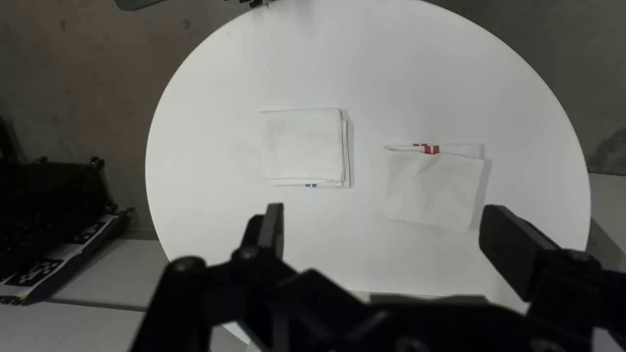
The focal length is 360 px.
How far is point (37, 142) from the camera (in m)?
2.035
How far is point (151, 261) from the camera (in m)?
1.742
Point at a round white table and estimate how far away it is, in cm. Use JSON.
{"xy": [210, 146], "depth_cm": 77.4}
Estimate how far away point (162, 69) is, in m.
1.638
